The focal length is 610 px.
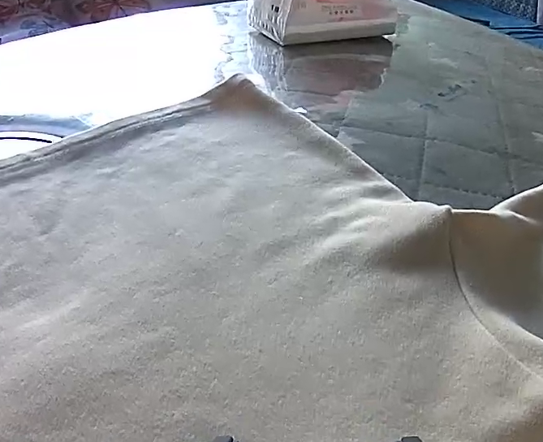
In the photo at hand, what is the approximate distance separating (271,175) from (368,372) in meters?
0.140

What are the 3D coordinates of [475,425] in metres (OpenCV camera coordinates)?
(0.064, 0.063, 0.173)

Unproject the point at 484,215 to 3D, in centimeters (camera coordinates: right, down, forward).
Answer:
(9.2, -0.4, 25.1)

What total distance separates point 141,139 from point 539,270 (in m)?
0.232

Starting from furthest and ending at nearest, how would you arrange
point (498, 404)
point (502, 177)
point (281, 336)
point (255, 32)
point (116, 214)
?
point (255, 32), point (502, 177), point (116, 214), point (281, 336), point (498, 404)

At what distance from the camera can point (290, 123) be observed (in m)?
0.351

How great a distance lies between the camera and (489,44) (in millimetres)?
586

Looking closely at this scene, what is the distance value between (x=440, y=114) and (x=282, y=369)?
0.264 m

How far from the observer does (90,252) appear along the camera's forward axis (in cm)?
26.2

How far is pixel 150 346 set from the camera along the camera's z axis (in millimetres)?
207

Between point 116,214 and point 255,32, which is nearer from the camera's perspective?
point 116,214

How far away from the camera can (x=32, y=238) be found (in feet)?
0.893

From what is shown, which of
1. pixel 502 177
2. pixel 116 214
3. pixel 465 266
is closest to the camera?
pixel 465 266

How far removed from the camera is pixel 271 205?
0.286 metres

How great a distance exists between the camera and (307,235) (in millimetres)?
264

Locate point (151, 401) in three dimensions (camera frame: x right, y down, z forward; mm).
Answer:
(-39, 57, 186)

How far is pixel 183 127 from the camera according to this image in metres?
0.363

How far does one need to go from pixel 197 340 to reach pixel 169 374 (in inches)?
0.74

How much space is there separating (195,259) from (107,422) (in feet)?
0.292

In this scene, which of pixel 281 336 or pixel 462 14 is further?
pixel 462 14

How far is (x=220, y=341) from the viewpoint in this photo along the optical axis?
21.0cm

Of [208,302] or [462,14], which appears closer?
[208,302]

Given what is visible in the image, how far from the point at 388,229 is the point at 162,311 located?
101 millimetres
